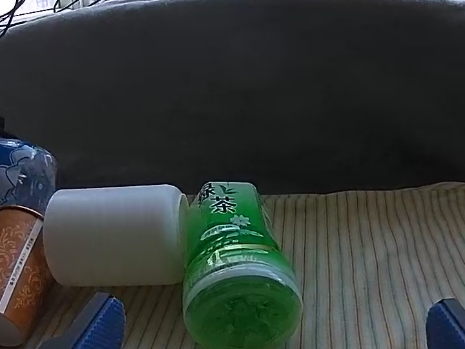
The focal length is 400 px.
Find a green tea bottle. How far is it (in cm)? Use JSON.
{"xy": [242, 300], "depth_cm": 20.0}
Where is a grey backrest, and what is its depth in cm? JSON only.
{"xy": [314, 90], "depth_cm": 38.2}
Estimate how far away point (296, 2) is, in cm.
34.7
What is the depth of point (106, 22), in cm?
36.0
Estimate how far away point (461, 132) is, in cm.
39.1
